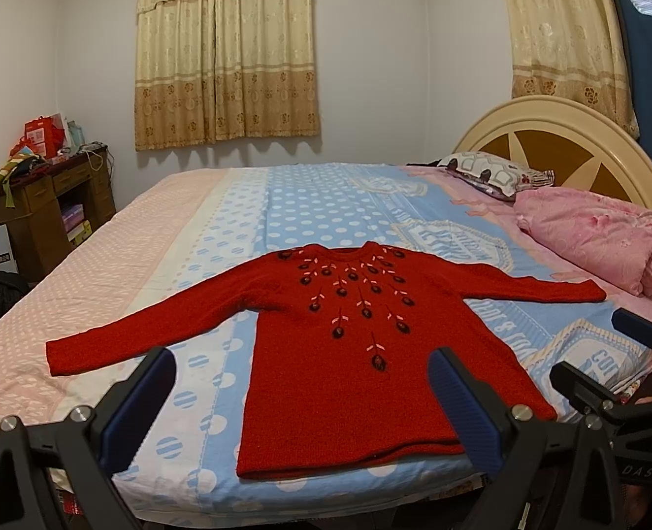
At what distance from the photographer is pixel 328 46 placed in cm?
191.8

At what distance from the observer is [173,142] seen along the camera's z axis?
200.5 centimetres

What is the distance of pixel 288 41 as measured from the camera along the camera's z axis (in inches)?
71.65

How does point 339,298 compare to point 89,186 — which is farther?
point 89,186

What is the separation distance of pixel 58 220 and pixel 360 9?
270.4 centimetres

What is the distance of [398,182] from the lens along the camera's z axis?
48.90 inches

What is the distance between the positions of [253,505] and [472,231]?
85.1 cm

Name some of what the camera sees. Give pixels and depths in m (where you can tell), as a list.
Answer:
- cream headboard (555, 133)
- brown desk (48, 207): 1.208 m
- folded pink quilt (594, 237)
- red knitted sweater (358, 350): 0.393 m
- patterned pillow (491, 173): 1.184 m
- bed (309, 202): 0.989 m

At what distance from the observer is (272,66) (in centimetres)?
189.4

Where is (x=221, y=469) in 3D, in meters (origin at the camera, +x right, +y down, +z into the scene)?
(-0.098, 0.202, 0.234)

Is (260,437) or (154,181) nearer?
(260,437)

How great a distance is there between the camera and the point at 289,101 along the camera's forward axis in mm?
2044

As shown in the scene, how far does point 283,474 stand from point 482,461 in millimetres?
229

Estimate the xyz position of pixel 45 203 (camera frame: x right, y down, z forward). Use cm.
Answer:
(-164.6, -36.9, 117.9)

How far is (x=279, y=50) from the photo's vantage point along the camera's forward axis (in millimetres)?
1841

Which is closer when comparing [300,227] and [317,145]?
[300,227]

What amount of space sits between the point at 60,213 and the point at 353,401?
6.667 ft

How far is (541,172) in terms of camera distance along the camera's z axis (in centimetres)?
112.5
